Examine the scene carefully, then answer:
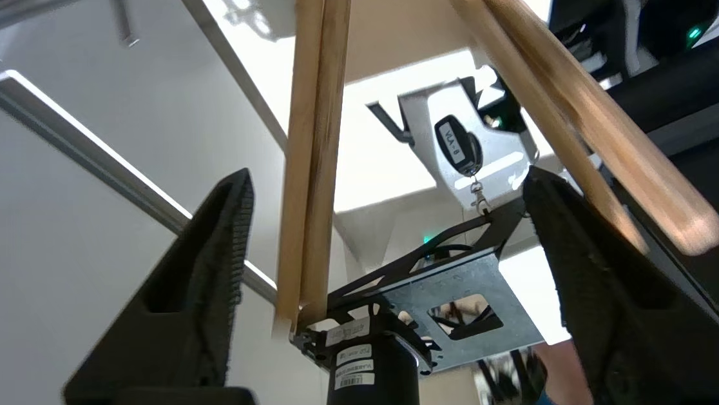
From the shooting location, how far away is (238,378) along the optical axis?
0.468 meters

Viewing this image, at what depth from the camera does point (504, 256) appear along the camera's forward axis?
317 millimetres

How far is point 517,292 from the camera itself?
33.5cm

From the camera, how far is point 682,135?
0.292m

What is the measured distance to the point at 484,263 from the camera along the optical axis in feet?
1.053

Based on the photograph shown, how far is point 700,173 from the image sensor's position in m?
0.286
